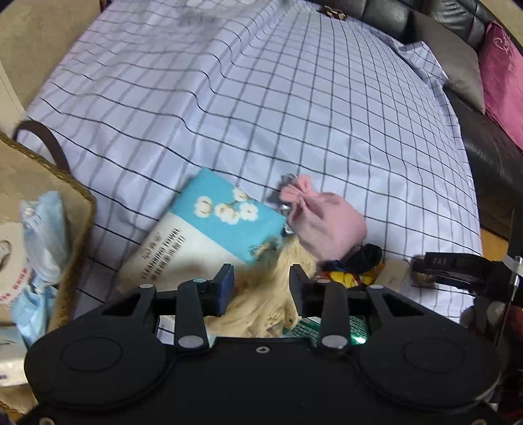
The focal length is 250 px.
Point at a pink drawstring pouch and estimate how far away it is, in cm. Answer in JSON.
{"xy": [327, 225], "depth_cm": 24.4}
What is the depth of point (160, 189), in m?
0.26
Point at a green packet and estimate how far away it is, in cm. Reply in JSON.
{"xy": [307, 328], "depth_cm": 21.3}
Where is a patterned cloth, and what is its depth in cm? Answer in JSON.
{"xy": [258, 92], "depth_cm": 33.6}
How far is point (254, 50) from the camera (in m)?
0.38
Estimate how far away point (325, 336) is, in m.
0.06
